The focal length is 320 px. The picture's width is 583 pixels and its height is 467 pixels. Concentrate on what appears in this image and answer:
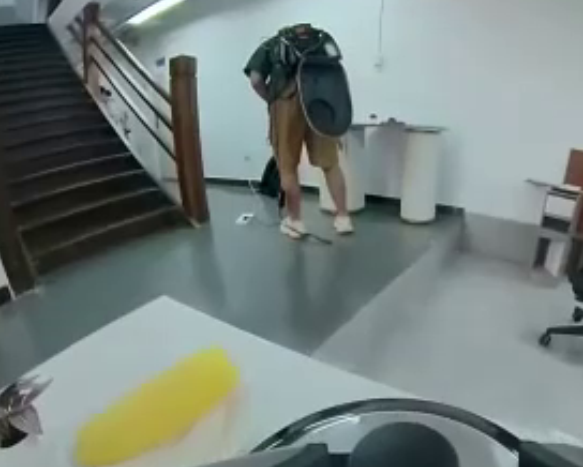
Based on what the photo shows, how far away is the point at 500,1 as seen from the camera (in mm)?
1967

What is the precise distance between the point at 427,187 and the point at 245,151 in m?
2.454

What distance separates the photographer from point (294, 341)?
121.3 cm

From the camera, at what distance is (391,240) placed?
82.94 inches

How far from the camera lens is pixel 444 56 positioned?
2.373m

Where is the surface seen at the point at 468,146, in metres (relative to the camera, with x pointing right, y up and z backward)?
(1.399, 0.777, -2.408)

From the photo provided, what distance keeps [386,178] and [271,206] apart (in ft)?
3.635

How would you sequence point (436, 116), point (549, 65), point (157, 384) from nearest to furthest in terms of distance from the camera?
point (157, 384) < point (549, 65) < point (436, 116)

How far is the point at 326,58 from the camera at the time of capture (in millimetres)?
1954

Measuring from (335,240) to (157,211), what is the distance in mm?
1510

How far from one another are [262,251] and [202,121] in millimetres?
3037

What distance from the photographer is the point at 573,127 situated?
71.09 inches

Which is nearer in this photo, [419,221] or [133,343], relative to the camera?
[133,343]

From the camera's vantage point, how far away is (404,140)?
237.6 centimetres

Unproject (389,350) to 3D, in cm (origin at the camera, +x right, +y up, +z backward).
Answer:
(43.9, -55.7, -143.0)

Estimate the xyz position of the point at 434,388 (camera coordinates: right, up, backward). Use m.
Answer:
(0.560, -0.653, -1.159)

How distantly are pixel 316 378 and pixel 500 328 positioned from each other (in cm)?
158.7

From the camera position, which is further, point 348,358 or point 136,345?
point 348,358

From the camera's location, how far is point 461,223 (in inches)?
94.99

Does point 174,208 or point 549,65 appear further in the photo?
point 174,208

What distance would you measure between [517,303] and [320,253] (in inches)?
50.79

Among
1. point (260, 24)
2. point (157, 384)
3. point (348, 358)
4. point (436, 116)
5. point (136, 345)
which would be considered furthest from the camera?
point (260, 24)

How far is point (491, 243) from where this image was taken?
2267mm
